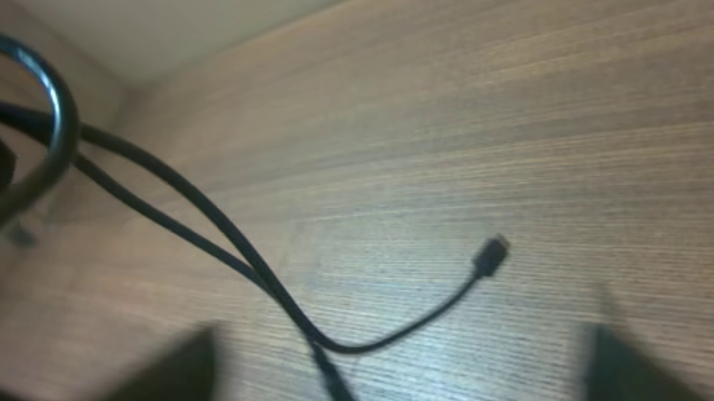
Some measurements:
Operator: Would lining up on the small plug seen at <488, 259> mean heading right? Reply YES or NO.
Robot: YES.
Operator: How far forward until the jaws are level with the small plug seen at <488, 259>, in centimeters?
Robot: 15 cm.
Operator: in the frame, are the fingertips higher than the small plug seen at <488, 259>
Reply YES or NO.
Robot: NO.
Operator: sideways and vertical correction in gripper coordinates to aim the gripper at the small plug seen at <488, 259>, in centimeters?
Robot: Right by 4 cm and down by 9 cm.
